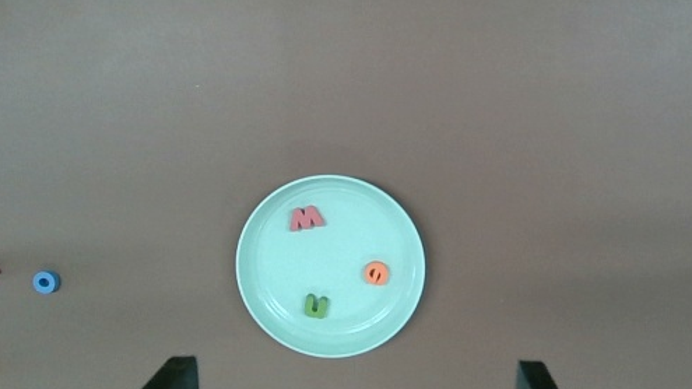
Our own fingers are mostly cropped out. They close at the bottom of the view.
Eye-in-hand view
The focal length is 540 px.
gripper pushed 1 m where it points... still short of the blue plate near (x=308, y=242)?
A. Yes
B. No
B. No
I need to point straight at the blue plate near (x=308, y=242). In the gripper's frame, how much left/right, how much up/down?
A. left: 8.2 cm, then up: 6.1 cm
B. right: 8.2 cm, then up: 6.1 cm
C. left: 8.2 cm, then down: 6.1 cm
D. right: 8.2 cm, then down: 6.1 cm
C. left: 8.2 cm, then down: 6.1 cm
